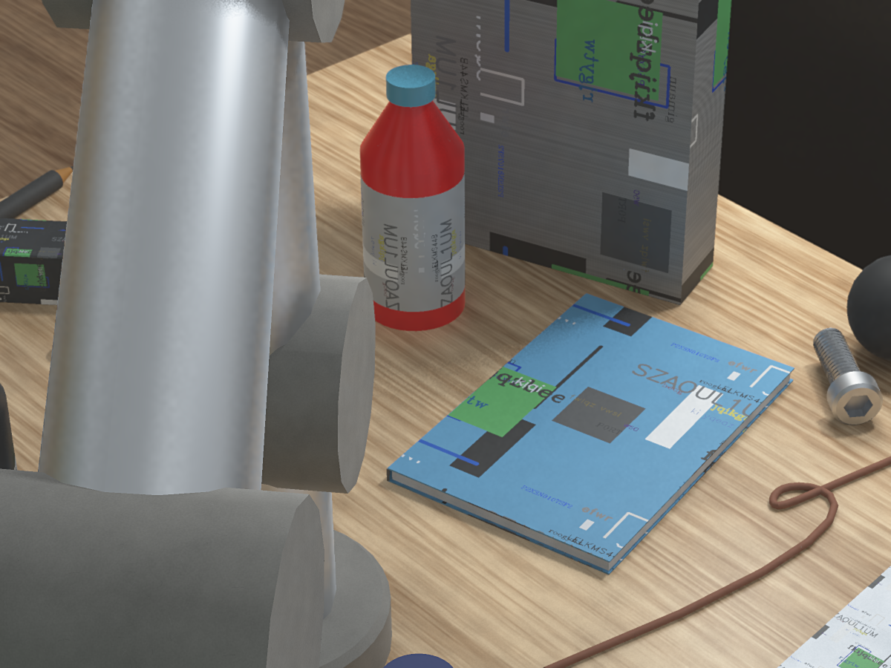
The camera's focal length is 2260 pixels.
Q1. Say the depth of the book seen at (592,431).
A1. roughly 1.34 m

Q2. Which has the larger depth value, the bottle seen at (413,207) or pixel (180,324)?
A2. the bottle seen at (413,207)

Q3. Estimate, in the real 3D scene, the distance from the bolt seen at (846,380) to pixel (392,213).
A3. roughly 0.29 m

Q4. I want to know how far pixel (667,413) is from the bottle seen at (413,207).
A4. roughly 0.20 m

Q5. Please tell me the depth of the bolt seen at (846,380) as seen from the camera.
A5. roughly 1.34 m

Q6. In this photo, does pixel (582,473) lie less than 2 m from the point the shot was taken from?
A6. yes

